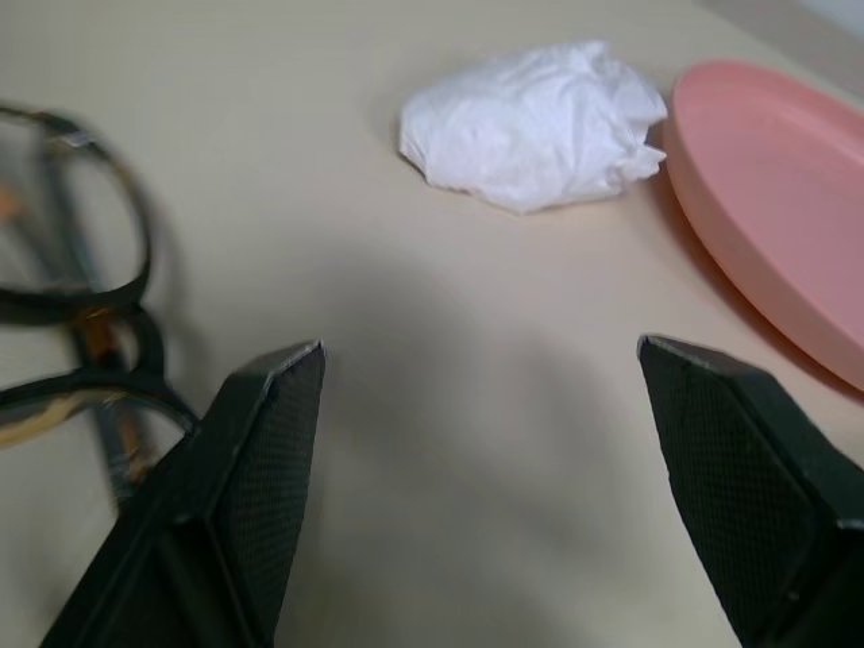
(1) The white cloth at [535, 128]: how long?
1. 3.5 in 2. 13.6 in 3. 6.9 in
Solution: 1
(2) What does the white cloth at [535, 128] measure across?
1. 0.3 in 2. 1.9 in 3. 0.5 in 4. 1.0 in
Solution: 2
